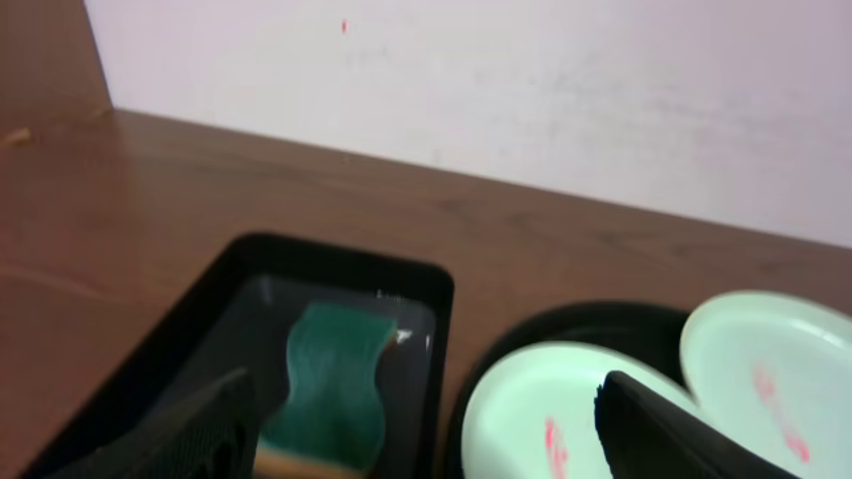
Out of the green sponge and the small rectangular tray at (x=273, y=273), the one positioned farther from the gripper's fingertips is the small rectangular tray.
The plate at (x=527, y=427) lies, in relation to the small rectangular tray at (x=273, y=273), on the right side of it in the image.
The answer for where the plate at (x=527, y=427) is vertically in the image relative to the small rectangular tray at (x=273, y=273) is down.
